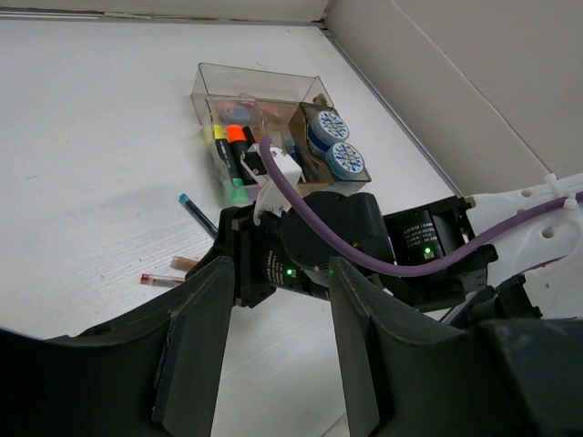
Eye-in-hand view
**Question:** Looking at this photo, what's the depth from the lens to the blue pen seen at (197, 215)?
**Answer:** About 0.472m.

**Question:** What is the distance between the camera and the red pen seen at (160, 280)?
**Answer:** That's 0.410m.

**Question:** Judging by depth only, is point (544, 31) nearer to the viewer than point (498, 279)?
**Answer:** nope

